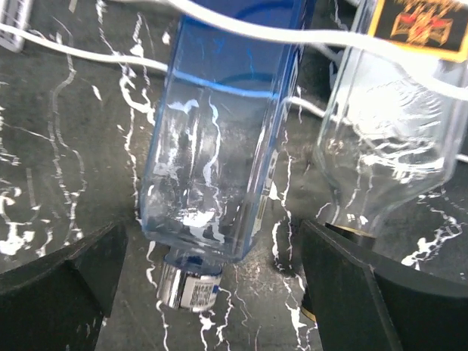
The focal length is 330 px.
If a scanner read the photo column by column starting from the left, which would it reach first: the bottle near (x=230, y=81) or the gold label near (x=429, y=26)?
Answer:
the bottle
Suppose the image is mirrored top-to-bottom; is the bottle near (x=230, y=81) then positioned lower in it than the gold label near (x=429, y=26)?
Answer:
no
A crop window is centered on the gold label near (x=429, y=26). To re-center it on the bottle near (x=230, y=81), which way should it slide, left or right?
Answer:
left
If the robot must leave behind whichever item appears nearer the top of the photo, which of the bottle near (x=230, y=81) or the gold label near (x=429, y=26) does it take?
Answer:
the bottle
